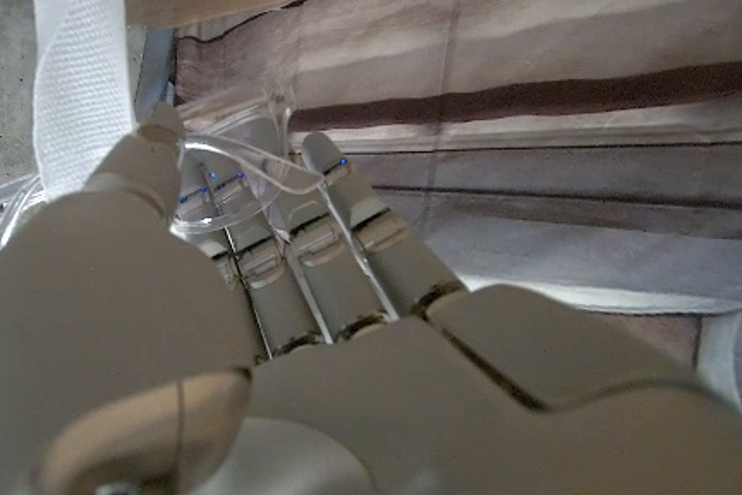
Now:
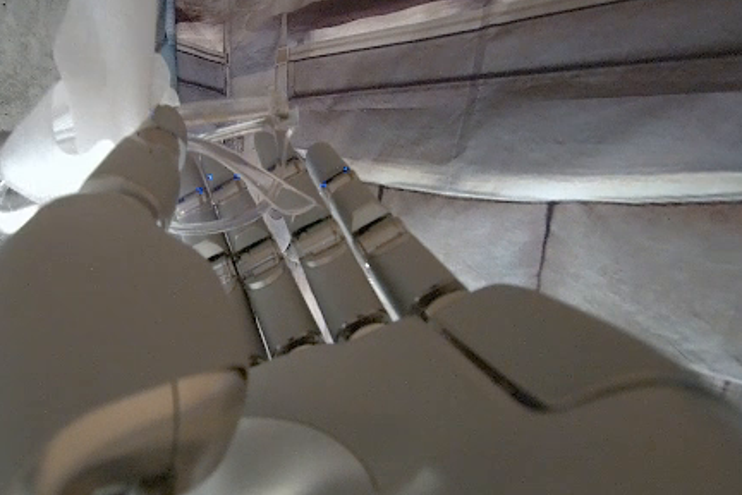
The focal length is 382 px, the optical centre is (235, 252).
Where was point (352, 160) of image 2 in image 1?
hidden
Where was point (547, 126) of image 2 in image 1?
[485, 237]
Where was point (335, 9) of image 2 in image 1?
[315, 118]
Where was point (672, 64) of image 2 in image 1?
[575, 201]
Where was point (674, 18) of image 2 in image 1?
[574, 166]
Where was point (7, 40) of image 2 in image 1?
[19, 109]
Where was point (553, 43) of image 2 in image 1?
[488, 172]
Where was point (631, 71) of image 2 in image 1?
[546, 202]
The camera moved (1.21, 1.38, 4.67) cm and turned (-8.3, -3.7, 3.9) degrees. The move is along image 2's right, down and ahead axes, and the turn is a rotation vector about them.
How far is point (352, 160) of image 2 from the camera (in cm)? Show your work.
Match in image 1: hidden, so can't triangulate
Depth ≈ 57.2 cm
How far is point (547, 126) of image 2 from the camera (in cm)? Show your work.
Match in image 1: (485, 237)
Lens distortion: small, but non-square pixels can throw off triangulation
Depth ≈ 38.2 cm
